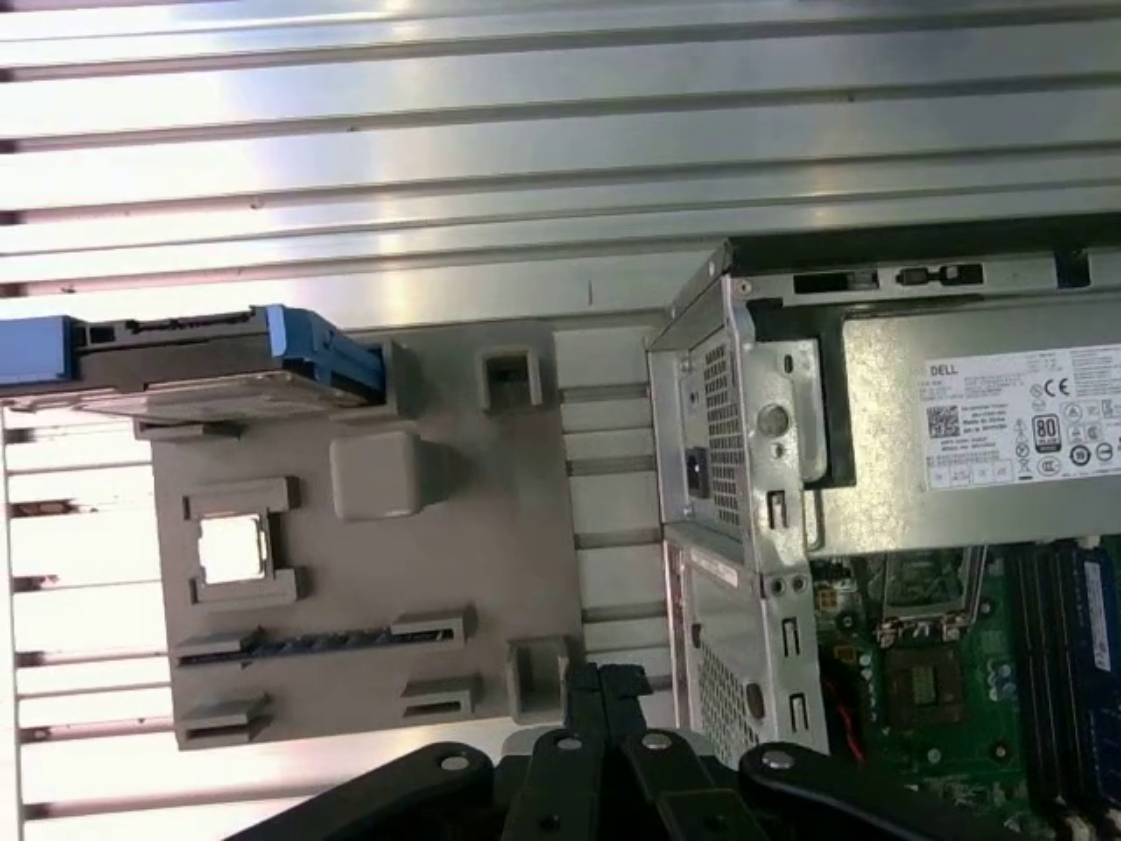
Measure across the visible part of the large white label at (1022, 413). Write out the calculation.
Real size ~ 4.1 cm
Edge pixels: (1017, 354), (1028, 480)
Size in the image = sqrt((1028 - 1017)**2 + (480 - 354)**2) = 126 px
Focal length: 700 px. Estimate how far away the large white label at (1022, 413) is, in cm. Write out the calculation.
Distance = focal length * real size / size in the image = 700 * 4.1 / 126 = 22.8 cm
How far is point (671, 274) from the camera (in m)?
0.383
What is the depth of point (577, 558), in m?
0.375
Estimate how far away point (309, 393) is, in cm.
26.8
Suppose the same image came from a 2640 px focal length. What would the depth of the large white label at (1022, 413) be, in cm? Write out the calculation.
Distance = focal length * real size / size in the image = 2640 * 4.1 / 126 = 85.9 cm
